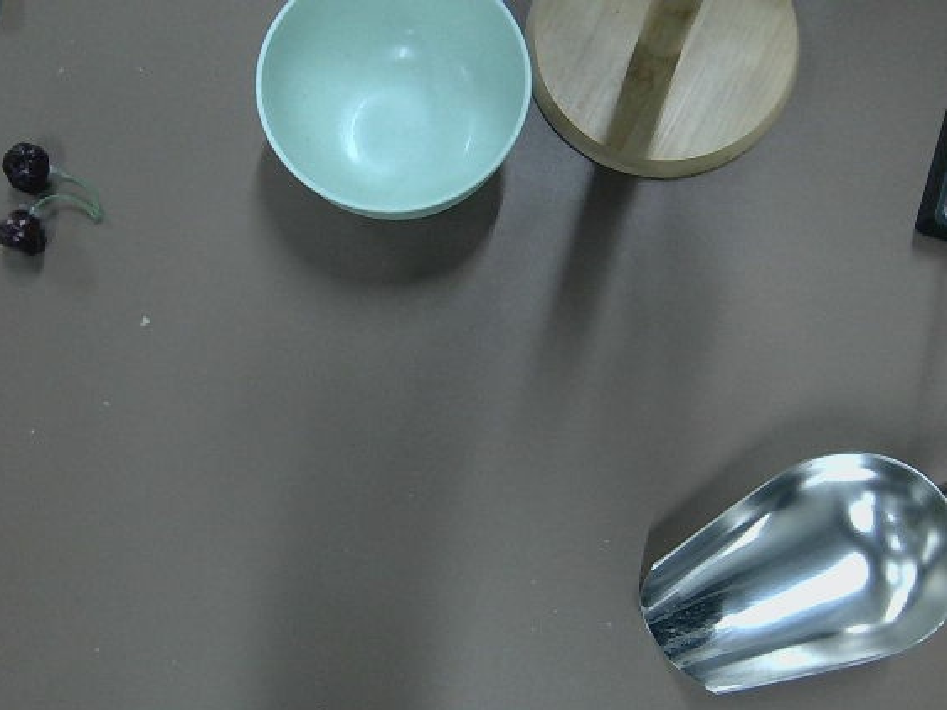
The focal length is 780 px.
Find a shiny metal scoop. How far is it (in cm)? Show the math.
Location: (831, 571)
Endpoints: (795, 465), (843, 666)
Span in the image = √((843 - 795)² + (666 - 465)²) = 207 px
Real span ≈ 10.0 cm
Distance = focal length · real span / span in the image = 780 · 10.0 / 207 = 37.7 cm
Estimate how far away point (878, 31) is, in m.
0.43
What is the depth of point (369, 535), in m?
0.41
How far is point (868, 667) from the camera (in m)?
0.40
